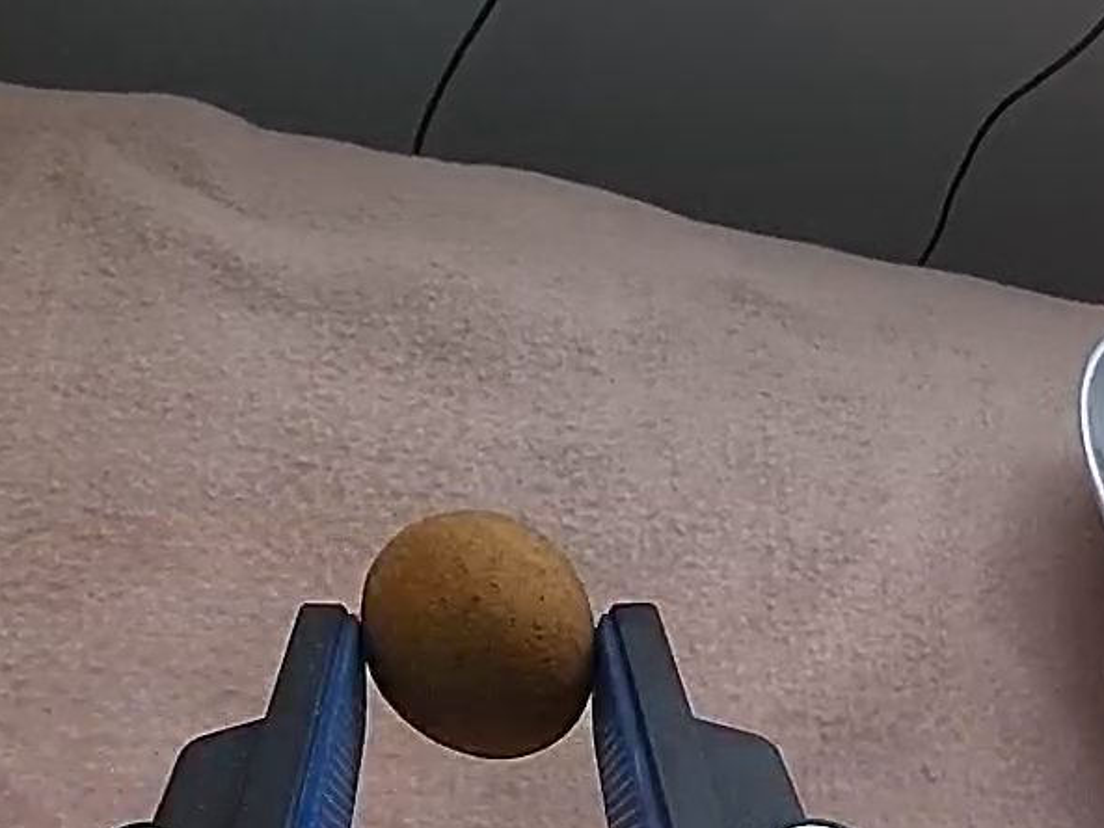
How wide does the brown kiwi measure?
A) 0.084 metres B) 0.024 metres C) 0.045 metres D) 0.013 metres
B

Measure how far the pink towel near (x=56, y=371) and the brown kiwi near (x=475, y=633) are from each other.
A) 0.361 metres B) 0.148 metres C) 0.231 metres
B

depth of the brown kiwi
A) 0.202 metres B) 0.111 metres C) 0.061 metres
B

